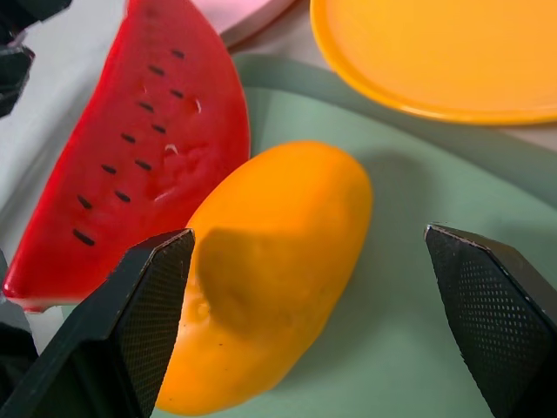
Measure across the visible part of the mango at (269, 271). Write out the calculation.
Physical size ≈ 8.2 cm
Edges: (247, 399), (293, 142)
Size in pixels = sqrt((293 - 247)^2 + (399 - 142)^2) = 261 px
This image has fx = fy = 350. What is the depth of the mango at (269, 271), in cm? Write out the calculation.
Depth = focal length * physical size / size in pixels = 350 * 8.2 / 261 = 11.0 cm
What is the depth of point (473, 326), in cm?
7.7
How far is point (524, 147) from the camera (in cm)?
12.8
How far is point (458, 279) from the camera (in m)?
0.084
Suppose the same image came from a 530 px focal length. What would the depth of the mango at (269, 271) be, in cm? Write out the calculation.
Depth = focal length * physical size / size in pixels = 530 * 8.2 / 261 = 16.7 cm
